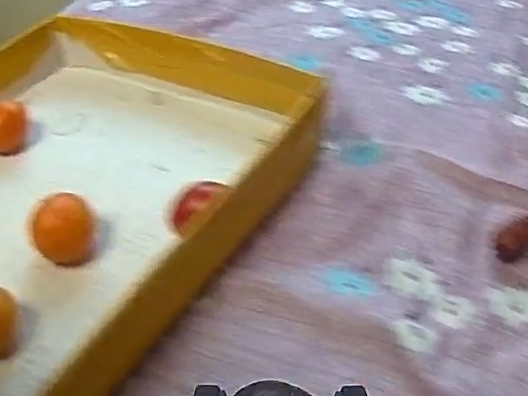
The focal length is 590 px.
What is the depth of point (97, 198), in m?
0.309
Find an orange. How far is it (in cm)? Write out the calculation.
Location: (64, 224)
Opposite edges: (63, 193), (63, 266)
Size in the image = 266 - 193 = 73 px
Actual size: about 3.5 cm
Distance = focal length * actual size / size in the image = 590 * 3.5 / 73 = 28.3 cm
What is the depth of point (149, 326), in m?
0.233
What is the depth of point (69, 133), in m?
0.350
